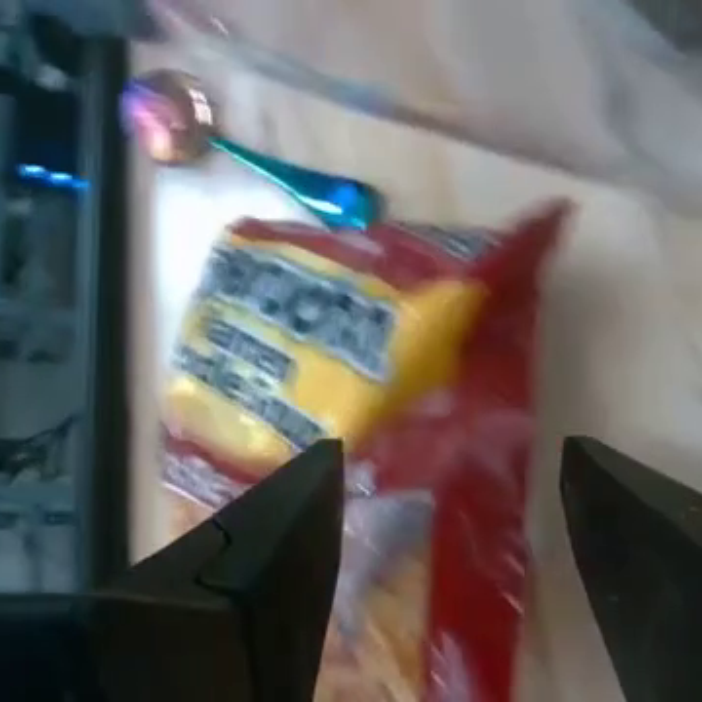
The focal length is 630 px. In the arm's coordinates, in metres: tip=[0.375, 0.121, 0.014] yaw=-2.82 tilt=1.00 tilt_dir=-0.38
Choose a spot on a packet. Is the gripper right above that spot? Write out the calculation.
Packet: pixel (359, 422)
Spot straight below the gripper: (471, 467)
Error right in the picture ~ -0.014 m
Error up in the picture ~ 0.008 m
Picture right, in the arm's axes = (cos(yaw), sin(yaw)) = (cos(-2.82), sin(-2.82)) = (-0.949, -0.316)
Picture up, in the arm's axes = (-sin(yaw), cos(yaw)) = (0.316, -0.949)
Move = error right * picture right + error up * picture up = -0.014 * (-0.949, -0.316) + 0.008 * (0.316, -0.949) = (0.016, -0.003) m
New position = tip + move = (0.375, 0.121) + (0.016, -0.003) = (0.391, 0.118) m
Length of the move = sqrt(0.016**2 + (-0.003)**2) = 0.016 m
Lined up (within 0.02 m)? 0.016 < 0.02, so yes
